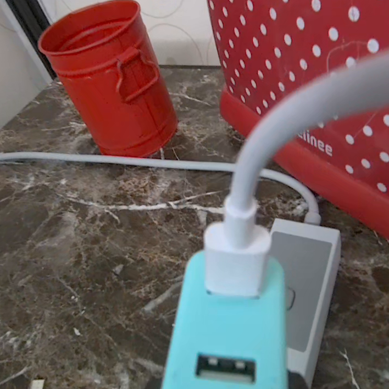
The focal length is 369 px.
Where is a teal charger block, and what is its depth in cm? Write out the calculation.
Location: (226, 371)
Edge pixels: (165, 365), (287, 376)
Size in pixels = √((287 − 165)² + (376 − 365)²) = 122 px
True size ≈ 2.5 cm
Depth = focal length × true size / size in pixels = 369 × 2.5 / 122 = 7.6 cm
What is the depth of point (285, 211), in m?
0.291
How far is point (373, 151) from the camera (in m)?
0.215
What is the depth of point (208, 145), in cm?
36.7
